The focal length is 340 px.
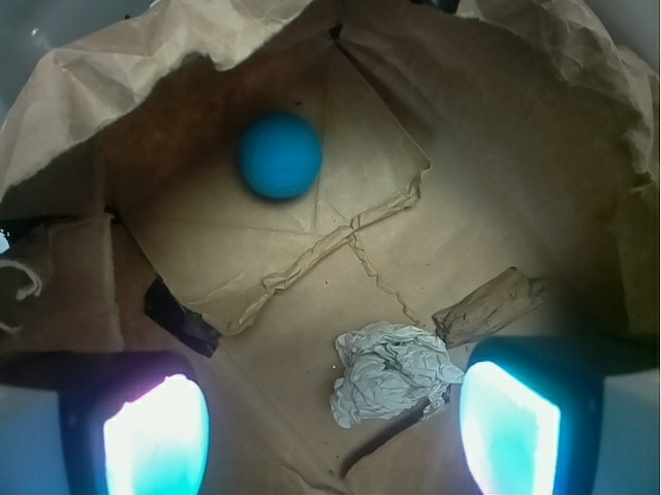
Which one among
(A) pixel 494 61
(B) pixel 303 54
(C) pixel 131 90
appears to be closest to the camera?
(C) pixel 131 90

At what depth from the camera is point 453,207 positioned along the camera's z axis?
185mm

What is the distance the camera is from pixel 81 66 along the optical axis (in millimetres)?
67

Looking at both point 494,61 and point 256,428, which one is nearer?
point 494,61

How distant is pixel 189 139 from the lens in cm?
18.0

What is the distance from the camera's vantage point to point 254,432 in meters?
0.188

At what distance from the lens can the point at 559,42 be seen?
0.084 meters

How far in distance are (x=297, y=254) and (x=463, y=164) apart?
10.2cm

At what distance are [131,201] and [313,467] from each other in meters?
0.180

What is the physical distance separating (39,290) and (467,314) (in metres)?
0.194

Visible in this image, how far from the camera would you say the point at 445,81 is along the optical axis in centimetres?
15.8

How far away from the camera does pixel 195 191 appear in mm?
184

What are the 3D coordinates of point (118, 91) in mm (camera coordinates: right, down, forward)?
(-42, -34, 69)

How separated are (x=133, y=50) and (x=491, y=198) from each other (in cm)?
17.7

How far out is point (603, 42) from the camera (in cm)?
7.9

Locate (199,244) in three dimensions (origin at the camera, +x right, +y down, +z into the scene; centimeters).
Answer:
(-6.2, -0.4, 18.4)

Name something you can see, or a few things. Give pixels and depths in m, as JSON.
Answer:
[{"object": "crumpled white paper wad", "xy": [390, 371], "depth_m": 0.158}, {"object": "paper bag", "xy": [516, 186], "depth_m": 0.171}, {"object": "short brown scrap", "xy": [488, 305], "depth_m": 0.183}]

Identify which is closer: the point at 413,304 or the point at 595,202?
the point at 595,202
